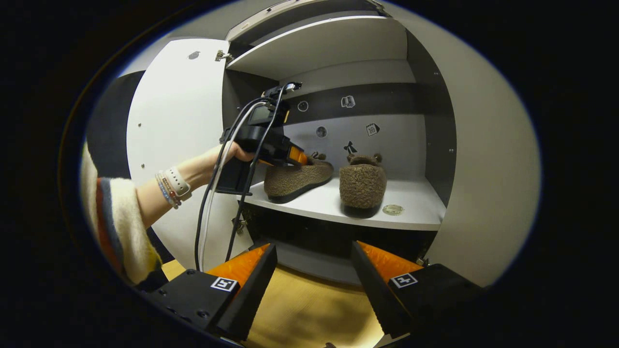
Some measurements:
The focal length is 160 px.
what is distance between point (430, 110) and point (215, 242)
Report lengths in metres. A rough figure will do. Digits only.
0.66
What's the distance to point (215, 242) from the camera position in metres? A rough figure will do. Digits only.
0.32
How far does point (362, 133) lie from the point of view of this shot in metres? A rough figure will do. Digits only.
0.44
